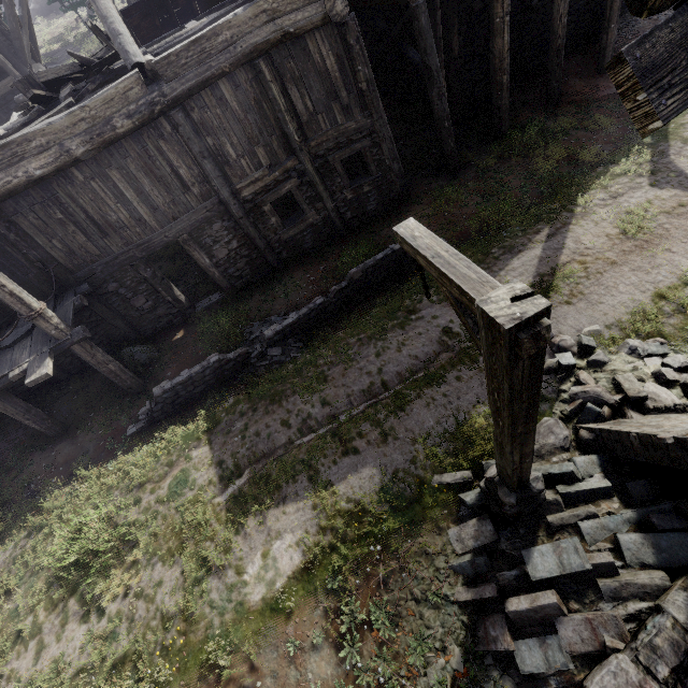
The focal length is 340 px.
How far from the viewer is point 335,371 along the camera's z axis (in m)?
8.01

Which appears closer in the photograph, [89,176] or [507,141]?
[89,176]

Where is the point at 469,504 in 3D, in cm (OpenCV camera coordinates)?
(196, 251, 538)

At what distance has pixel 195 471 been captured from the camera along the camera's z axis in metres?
7.41

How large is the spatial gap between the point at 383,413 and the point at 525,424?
4164 millimetres

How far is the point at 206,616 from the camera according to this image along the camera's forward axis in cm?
566

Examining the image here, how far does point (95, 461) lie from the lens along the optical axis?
8492 mm

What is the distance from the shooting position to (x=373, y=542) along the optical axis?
573 centimetres

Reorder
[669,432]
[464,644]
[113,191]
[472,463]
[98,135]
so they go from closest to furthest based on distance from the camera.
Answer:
[669,432] → [464,644] → [472,463] → [98,135] → [113,191]

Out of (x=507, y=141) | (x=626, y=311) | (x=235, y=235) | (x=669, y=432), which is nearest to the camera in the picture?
(x=669, y=432)

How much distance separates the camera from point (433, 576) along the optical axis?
17.1ft

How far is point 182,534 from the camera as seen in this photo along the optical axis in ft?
21.7

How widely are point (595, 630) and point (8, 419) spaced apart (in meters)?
14.5

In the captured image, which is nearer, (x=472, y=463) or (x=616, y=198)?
(x=472, y=463)

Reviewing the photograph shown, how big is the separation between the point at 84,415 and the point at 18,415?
4.52 ft

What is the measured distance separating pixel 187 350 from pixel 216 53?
741cm

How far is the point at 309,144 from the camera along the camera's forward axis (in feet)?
31.7

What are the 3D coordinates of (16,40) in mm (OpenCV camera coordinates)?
(-17128, -15891, 18000)

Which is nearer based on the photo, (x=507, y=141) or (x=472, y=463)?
(x=472, y=463)

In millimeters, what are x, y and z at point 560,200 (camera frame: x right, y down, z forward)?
(5997, -3973, 9523)

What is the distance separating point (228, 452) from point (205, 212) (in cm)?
650

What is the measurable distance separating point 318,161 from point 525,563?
34.2ft

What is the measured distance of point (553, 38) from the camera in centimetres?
1130
